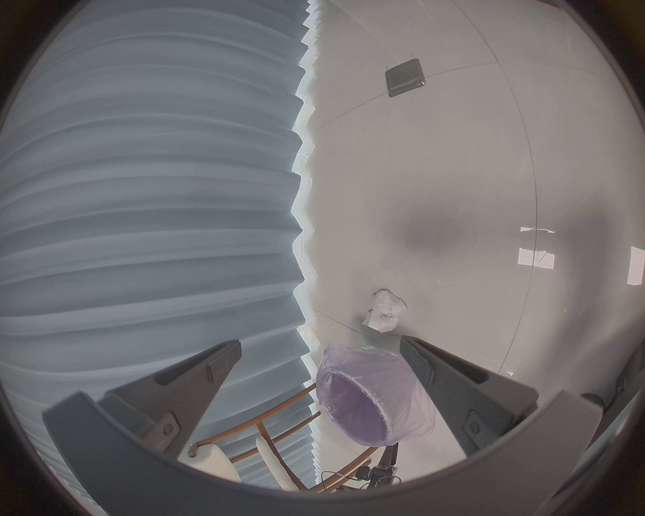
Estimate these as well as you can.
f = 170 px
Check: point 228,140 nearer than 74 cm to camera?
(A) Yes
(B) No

A

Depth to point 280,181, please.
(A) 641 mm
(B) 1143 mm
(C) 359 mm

A

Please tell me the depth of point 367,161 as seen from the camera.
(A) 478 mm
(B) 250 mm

A

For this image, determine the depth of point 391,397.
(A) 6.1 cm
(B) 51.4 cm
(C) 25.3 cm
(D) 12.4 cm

C

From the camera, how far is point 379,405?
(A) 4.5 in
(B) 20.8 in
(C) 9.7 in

C

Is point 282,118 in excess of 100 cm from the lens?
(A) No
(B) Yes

A

